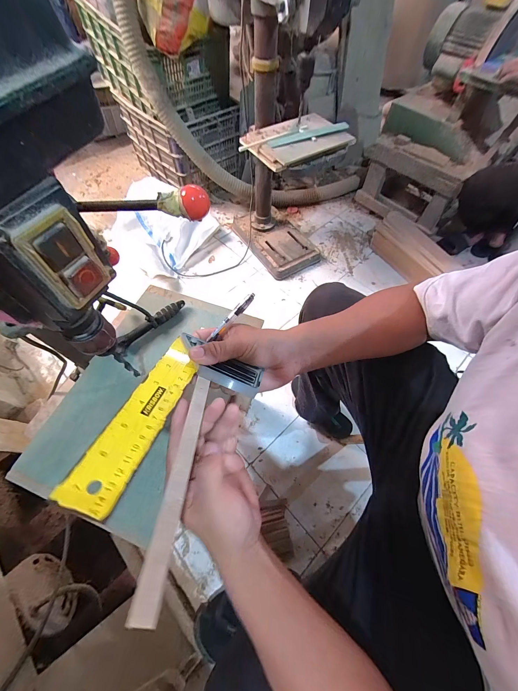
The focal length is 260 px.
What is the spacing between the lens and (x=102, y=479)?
0.603 feet

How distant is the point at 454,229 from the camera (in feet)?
4.197

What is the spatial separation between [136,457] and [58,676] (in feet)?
1.419

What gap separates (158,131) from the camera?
1.234 metres

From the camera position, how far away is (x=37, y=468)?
1.167ft

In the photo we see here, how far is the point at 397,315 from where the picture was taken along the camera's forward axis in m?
0.358

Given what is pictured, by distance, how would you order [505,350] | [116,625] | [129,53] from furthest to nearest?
1. [129,53]
2. [116,625]
3. [505,350]

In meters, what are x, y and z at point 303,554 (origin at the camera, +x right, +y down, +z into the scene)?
(0.122, 0.578, 0.727)

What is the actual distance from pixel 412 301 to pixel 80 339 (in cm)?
41.0

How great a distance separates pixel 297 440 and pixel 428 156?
1.243m

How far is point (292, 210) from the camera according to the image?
141.9 cm

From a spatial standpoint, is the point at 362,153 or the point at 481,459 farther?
the point at 362,153

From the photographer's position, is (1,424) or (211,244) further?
(211,244)

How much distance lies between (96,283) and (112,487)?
0.455 ft

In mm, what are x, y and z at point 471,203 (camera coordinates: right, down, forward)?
(808, -541, 1000)

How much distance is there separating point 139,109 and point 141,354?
146.7 centimetres

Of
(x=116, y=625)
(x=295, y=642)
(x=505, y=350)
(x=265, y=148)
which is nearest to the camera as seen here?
(x=295, y=642)

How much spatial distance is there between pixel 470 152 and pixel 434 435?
50.23 inches

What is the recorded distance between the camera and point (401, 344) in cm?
37.9

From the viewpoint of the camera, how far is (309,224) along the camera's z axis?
1.394 metres

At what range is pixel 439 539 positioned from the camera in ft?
0.914

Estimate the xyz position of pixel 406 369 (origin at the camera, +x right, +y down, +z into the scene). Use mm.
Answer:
(235, 39, 421)

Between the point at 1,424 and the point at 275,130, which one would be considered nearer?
the point at 1,424
